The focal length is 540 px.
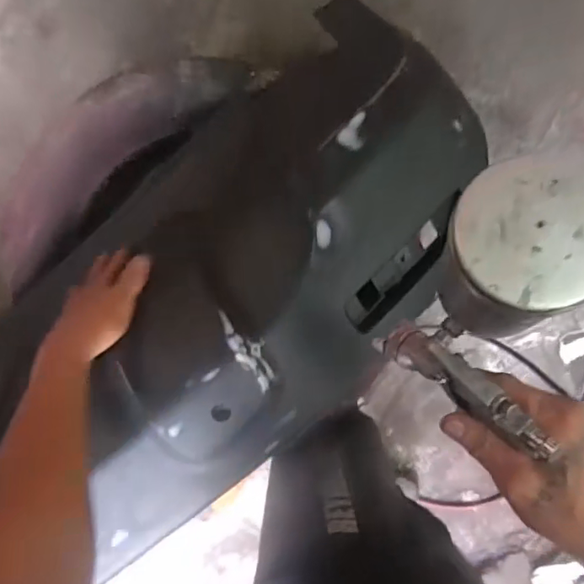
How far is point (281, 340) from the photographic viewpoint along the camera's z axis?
21.57 inches

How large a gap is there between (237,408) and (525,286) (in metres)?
0.35

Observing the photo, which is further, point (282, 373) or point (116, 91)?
point (116, 91)

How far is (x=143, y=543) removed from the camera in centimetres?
55.7

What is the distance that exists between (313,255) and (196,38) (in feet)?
2.80

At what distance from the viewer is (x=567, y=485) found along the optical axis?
311mm

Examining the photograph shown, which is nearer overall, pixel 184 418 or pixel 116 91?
pixel 184 418

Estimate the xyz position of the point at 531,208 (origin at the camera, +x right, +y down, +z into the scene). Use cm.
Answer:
(11.5, -3.9, 25.6)

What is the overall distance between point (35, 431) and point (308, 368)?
0.26 m

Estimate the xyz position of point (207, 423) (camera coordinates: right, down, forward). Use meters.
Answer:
(-0.082, 0.133, 0.531)

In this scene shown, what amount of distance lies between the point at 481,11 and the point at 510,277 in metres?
1.18

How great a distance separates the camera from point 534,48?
1.21 meters

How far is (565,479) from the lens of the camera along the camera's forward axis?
31.2 cm

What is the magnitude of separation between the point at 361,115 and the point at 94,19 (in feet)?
3.05

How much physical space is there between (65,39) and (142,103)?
69.6 centimetres

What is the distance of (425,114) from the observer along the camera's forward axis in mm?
594

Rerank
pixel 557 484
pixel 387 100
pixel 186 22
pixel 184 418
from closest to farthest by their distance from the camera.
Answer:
pixel 557 484 → pixel 184 418 → pixel 387 100 → pixel 186 22

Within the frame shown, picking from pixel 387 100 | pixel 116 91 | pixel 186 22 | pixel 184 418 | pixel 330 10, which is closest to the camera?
pixel 184 418

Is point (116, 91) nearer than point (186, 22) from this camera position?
Yes

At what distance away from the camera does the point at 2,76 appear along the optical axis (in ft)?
4.15

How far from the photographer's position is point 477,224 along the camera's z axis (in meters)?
0.26

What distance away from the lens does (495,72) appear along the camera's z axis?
1230mm

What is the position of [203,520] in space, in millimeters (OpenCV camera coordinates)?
(-215, 564, 1285)
